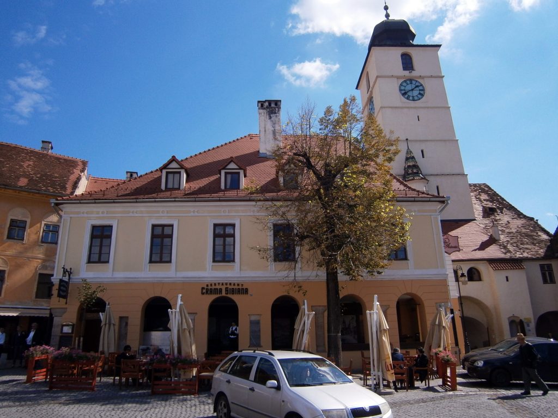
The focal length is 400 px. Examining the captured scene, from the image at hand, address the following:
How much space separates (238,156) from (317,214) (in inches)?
379

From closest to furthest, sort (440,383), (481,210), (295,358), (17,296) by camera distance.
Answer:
(295,358) < (440,383) < (17,296) < (481,210)

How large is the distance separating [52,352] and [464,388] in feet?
47.7

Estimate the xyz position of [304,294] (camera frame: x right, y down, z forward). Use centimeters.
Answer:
(110, 369, 1716)

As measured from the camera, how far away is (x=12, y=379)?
47.3 ft

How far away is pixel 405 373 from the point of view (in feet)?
42.0

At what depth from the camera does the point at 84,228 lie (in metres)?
19.4

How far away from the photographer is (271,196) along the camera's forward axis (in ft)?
63.2

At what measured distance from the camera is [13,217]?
76.3 feet

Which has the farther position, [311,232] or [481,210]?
[481,210]

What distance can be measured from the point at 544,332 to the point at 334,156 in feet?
79.9

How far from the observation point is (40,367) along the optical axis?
1445 cm

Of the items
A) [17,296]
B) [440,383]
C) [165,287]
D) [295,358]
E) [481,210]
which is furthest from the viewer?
[481,210]

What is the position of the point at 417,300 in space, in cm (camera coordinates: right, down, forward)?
(686, 456, 1966)

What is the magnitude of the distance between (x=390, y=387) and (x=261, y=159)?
46.5 ft

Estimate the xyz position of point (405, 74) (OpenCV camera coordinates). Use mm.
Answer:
(13018, -13802, 40688)

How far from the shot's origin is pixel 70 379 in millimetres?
12531

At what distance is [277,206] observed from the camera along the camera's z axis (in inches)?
626

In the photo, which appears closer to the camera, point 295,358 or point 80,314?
point 295,358

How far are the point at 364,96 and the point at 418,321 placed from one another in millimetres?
32034

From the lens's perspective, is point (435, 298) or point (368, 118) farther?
point (435, 298)

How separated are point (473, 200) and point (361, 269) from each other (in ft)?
79.5

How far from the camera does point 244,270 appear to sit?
62.2 ft
